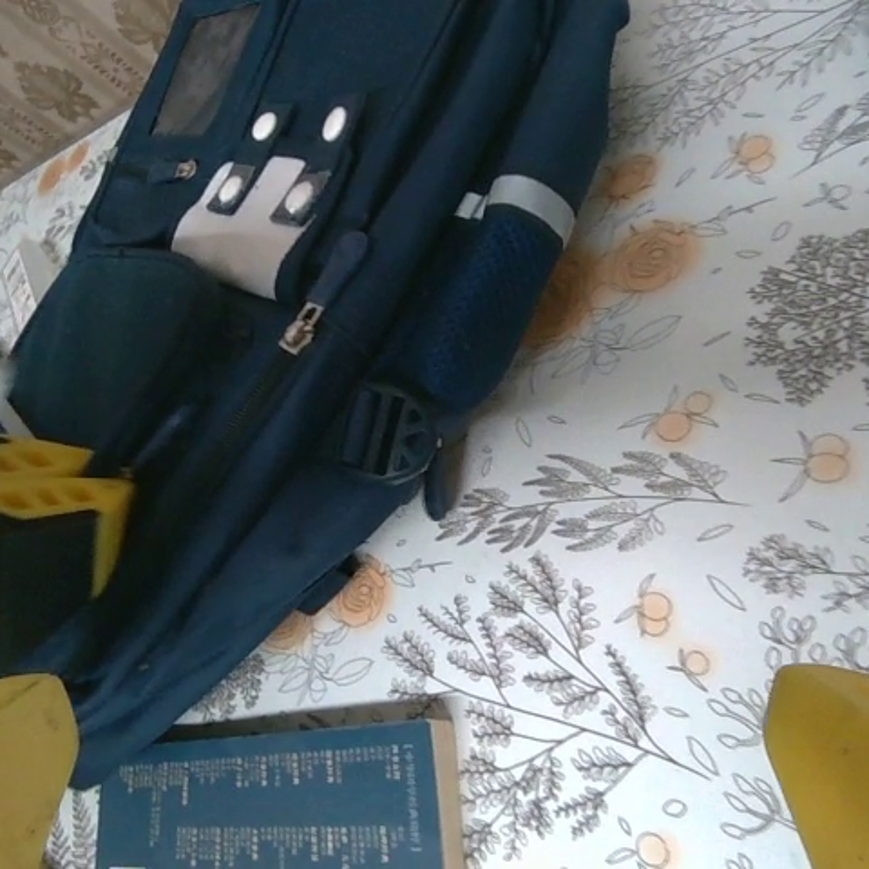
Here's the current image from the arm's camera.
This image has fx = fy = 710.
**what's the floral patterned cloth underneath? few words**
A backpack and a book

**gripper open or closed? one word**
Open

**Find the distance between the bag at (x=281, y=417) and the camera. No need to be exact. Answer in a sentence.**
The bag at (x=281, y=417) sits about 24 cm away.

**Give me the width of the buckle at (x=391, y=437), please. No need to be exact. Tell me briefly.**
Something like 3 cm.

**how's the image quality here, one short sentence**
The image is a bit soft and grainy, but the main objects are easy to make out.

